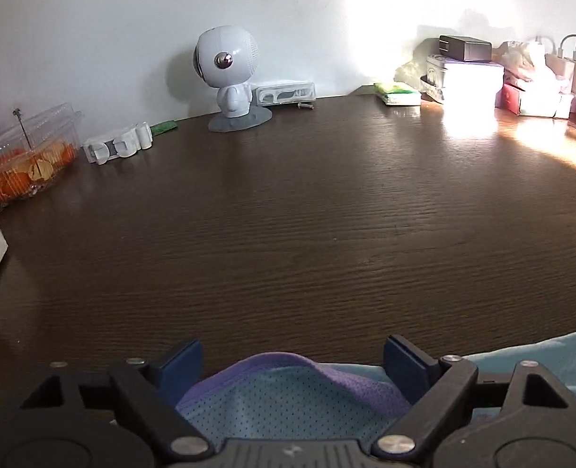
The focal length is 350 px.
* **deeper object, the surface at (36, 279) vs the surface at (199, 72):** the surface at (199, 72)
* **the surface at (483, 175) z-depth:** 27 centimetres
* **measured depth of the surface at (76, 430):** 5 centimetres
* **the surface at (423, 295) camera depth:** 18 centimetres
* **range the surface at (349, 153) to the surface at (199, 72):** 21 centimetres
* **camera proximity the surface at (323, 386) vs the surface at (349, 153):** the surface at (323, 386)
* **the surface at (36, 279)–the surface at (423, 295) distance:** 29 centimetres
